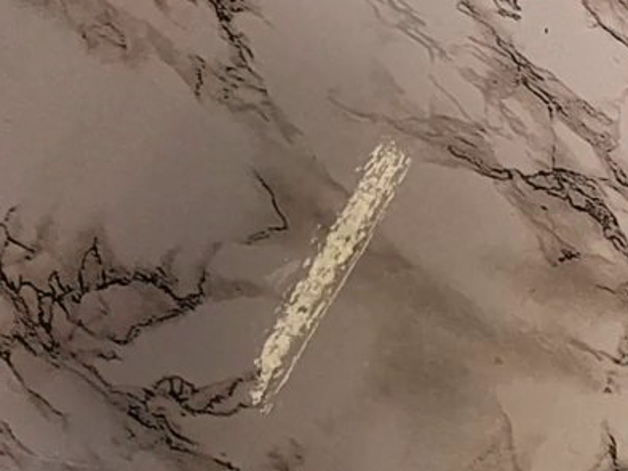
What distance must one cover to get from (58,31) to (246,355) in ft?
0.334

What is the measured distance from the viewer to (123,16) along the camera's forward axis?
0.447ft

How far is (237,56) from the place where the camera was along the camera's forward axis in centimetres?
14.0

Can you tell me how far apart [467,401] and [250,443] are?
0.058 metres

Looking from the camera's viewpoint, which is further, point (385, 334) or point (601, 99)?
point (601, 99)

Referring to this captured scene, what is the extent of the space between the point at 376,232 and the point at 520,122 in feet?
0.191

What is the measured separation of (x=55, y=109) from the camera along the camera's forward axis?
5.08 inches

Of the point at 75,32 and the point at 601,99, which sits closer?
the point at 75,32

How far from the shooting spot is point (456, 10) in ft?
0.508

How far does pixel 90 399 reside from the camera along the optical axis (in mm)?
119

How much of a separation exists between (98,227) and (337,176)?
6.2 centimetres

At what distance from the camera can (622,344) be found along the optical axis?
146 mm

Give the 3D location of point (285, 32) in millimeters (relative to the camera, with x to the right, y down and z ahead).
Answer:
(-9, -56, 143)

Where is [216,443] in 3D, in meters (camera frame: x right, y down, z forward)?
(-0.024, 0.050, 0.123)

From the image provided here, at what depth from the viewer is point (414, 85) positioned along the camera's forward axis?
14.7 centimetres

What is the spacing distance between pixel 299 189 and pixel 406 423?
0.066m

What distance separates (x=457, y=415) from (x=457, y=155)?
0.072 metres

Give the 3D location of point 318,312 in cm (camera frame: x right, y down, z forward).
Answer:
(0.1, 1.9, 13.2)

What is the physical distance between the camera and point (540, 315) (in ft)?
0.467

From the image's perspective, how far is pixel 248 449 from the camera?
12.4cm

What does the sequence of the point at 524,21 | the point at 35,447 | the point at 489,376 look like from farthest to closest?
1. the point at 524,21
2. the point at 489,376
3. the point at 35,447

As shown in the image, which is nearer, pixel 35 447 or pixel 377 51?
pixel 35 447

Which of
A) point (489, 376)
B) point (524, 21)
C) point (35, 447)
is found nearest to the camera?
point (35, 447)
